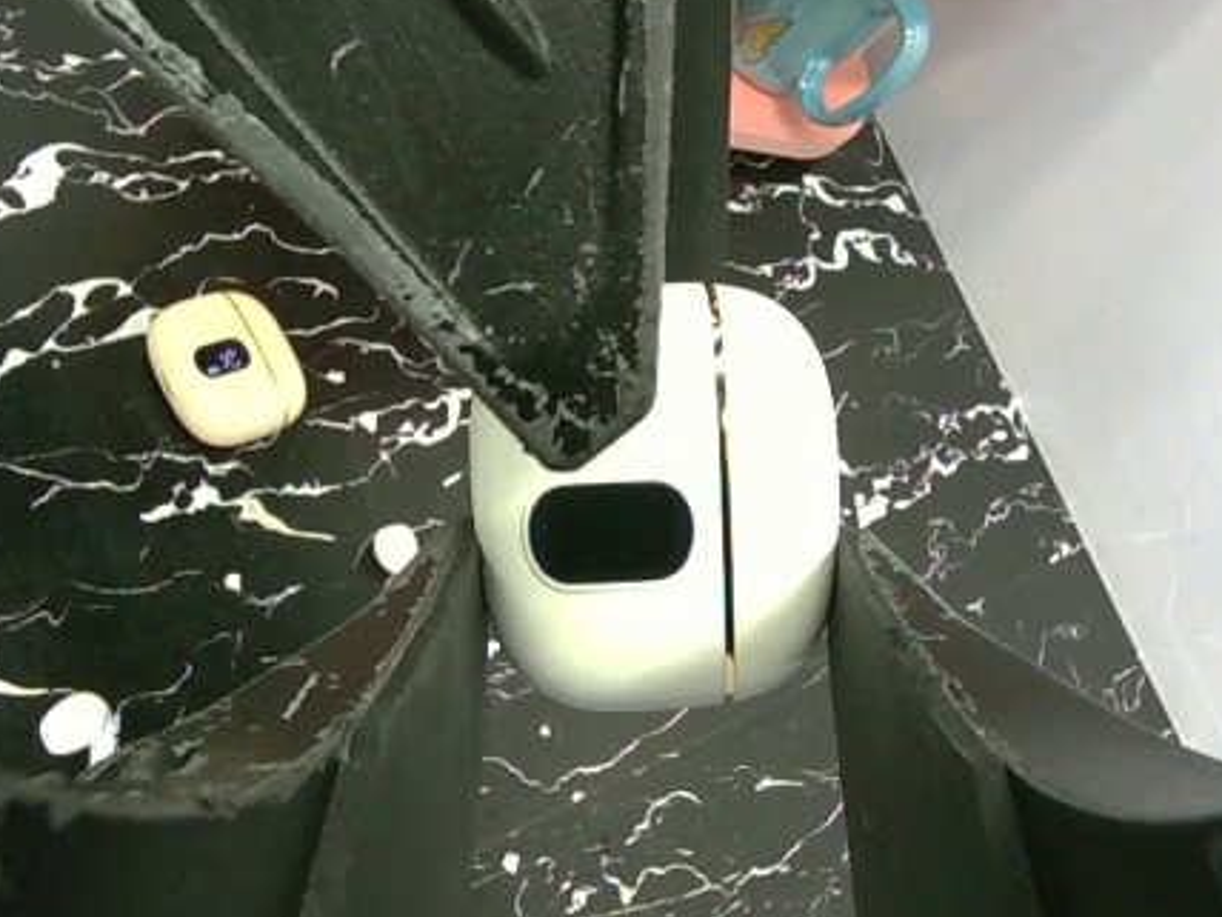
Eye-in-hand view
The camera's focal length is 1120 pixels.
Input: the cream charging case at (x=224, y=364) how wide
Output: 4.5 centimetres.
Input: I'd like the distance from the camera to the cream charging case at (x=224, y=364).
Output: 37.6 centimetres.
